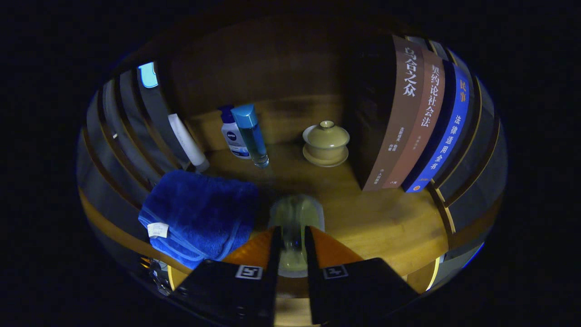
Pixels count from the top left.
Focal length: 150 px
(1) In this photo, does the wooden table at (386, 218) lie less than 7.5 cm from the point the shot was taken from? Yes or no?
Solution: No.
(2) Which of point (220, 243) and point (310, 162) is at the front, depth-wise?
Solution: point (220, 243)
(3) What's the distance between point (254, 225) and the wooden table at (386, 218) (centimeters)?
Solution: 20
